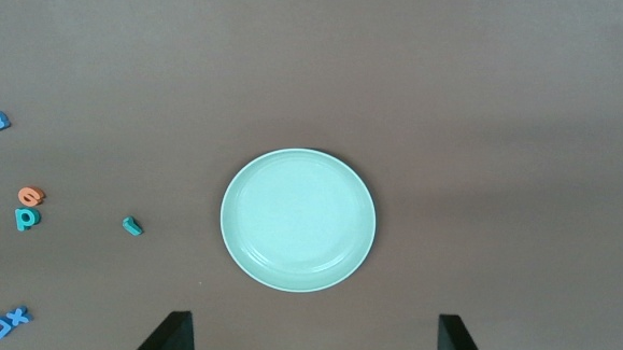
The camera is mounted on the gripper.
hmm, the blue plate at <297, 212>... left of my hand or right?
Left.
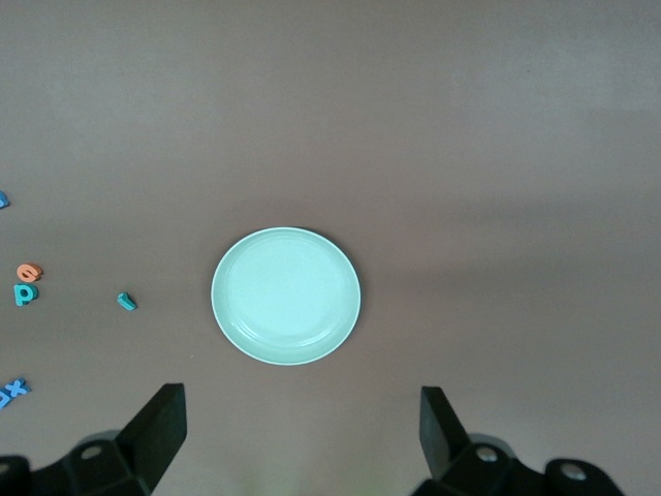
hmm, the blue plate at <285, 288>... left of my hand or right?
Left.
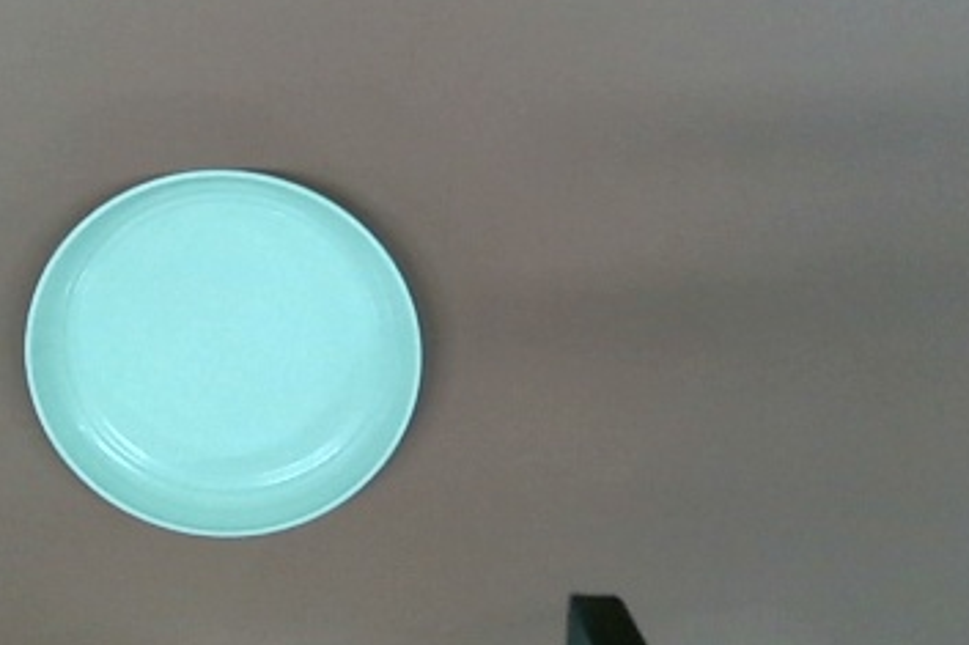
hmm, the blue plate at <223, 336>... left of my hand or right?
Left.
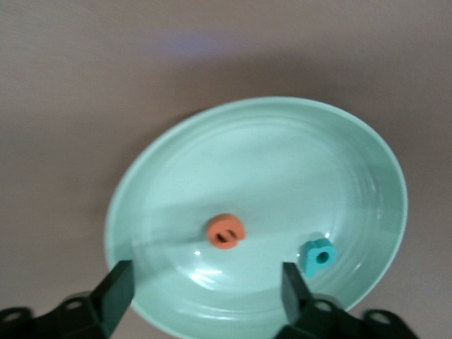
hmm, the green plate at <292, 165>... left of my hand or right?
Right.
